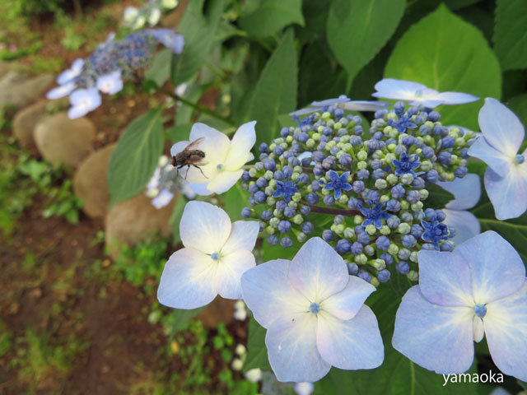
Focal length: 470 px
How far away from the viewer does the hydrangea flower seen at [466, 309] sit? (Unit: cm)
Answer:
The hydrangea flower seen at [466, 309] sits about 14 centimetres away.
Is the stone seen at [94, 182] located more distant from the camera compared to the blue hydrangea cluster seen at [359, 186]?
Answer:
Yes
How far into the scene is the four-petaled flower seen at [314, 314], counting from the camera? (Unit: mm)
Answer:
The four-petaled flower seen at [314, 314] sits about 153 millimetres away.
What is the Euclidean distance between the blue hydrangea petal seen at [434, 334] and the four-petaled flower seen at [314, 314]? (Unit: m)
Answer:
About 0.04 metres apart.
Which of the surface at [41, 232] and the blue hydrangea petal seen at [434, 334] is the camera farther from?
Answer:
The surface at [41, 232], it's more distant.
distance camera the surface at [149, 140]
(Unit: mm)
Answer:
It's 349 millimetres away.
